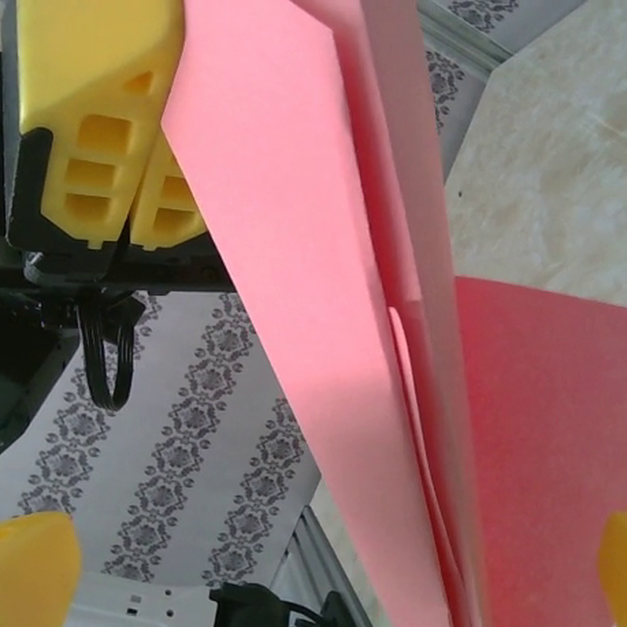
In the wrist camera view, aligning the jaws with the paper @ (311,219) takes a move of 0.2 in to the left and 2.1 in up.
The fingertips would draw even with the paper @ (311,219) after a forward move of 0.5 in.
